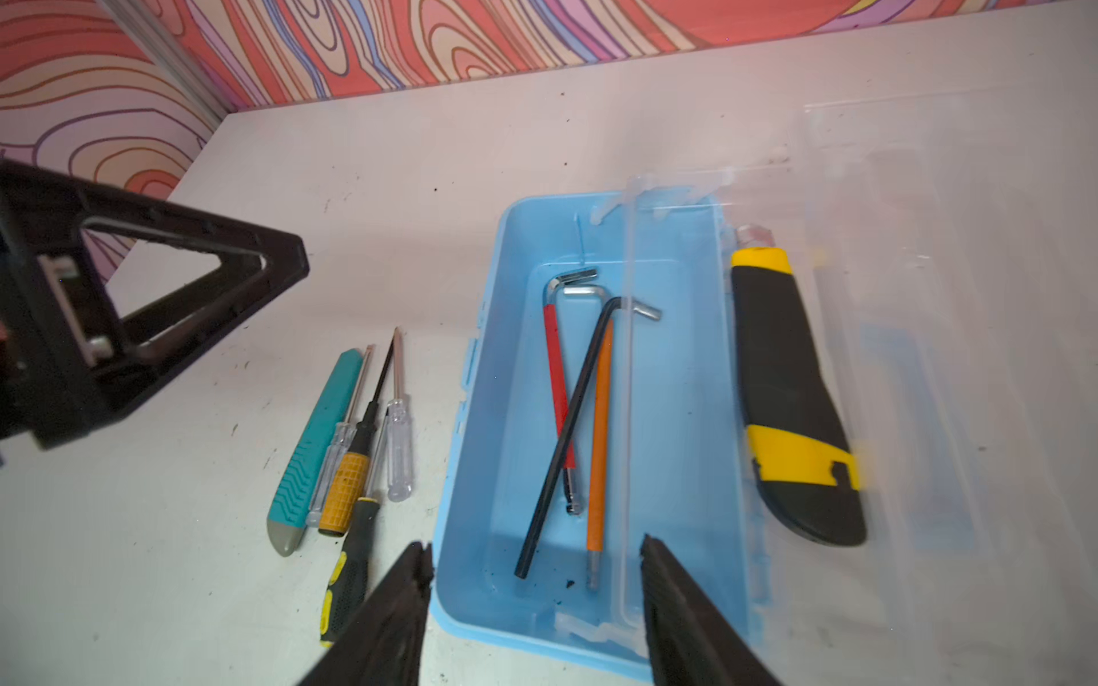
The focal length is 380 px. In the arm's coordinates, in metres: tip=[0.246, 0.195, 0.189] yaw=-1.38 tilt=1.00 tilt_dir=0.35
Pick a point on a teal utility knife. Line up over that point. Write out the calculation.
Teal utility knife: pixel (309, 445)
Going straight down, the gripper lands at: (588, 568)
Offset right in the picture ≈ -0.221 m
Offset up in the picture ≈ 0.085 m
Picture right, in the arm's axes = (cos(yaw), sin(yaw)) = (cos(-1.38), sin(-1.38)) = (0.190, -0.982)
Picture up, in the arm's axes = (-sin(yaw), cos(yaw)) = (0.982, 0.190)
Move = offset right × picture right + offset up × picture up = -0.221 × (0.190, -0.982) + 0.085 × (0.982, 0.190) = (0.041, 0.233) m
Goal = tip + move = (0.246, 0.195) + (0.041, 0.233) = (0.287, 0.428) m
Length of the move = √(0.041² + 0.233²) = 0.237 m
Lined up before the move (within 0.02 m)? 0.237 ≥ 0.02, so no
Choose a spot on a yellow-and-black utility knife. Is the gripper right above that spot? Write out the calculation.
Yellow-and-black utility knife: pixel (785, 381)
Going straight down, the gripper lands at: (588, 568)
Offset right in the picture ≈ 0.106 m
Offset up in the picture ≈ 0.070 m
Picture right, in the arm's axes = (cos(yaw), sin(yaw)) = (cos(-1.38), sin(-1.38)) = (0.190, -0.982)
Picture up, in the arm's axes = (-sin(yaw), cos(yaw)) = (0.982, 0.190)
Move = offset right × picture right + offset up × picture up = 0.106 × (0.190, -0.982) + 0.070 × (0.982, 0.190) = (0.089, -0.091) m
Goal = tip + move = (0.246, 0.195) + (0.089, -0.091) = (0.335, 0.104) m
Length of the move = √(0.089² + (-0.091)²) = 0.127 m
Lined up (within 0.02 m)? 0.127 ≥ 0.02, so no
